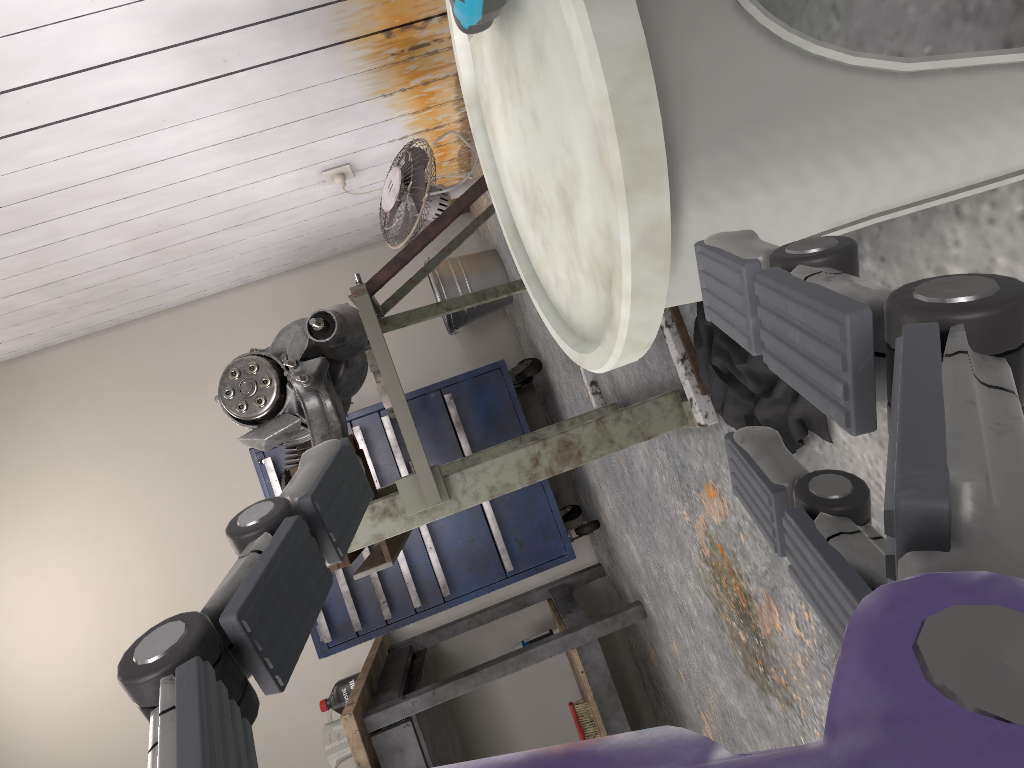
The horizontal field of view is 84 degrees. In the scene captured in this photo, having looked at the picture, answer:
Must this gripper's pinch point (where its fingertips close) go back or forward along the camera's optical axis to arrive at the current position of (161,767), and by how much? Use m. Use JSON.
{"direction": "back", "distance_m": 0.072}

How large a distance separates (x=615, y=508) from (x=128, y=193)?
1513 millimetres

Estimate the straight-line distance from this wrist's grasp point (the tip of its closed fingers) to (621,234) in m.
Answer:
0.129

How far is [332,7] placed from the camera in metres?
1.089

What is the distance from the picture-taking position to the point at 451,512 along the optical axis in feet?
2.487

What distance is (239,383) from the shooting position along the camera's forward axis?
0.884m

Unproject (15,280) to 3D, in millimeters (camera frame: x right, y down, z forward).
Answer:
(-1431, -298, 1635)

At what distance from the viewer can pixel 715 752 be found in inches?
1.37

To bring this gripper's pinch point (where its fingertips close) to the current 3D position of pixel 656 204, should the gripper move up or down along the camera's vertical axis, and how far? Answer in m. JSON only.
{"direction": "up", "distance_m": 0.089}

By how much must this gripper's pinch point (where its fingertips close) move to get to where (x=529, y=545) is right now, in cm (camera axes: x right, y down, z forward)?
(5.0, 49.7, 165.4)

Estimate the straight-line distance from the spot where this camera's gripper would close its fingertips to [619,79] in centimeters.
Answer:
14.9

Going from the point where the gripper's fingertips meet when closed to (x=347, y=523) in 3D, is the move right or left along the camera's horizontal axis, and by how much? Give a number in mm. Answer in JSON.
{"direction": "left", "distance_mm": 48}

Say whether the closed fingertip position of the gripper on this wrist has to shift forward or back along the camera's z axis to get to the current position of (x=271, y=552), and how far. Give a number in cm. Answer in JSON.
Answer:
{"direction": "back", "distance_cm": 3.2}

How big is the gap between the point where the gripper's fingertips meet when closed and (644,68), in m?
0.155

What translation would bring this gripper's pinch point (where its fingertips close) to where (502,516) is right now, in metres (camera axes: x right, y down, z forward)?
(-0.036, 0.405, 1.655)

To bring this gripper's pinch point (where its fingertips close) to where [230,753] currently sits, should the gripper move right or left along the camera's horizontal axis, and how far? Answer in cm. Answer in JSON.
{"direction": "left", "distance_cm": 4.6}

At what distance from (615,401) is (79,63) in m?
1.183

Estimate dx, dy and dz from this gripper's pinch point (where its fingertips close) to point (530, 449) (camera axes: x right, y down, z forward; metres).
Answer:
(0.020, 0.074, 0.628)

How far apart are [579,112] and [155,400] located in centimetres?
239.2

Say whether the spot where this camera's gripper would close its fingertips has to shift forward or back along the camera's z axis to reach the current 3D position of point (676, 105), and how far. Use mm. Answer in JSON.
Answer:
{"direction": "forward", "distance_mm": 107}
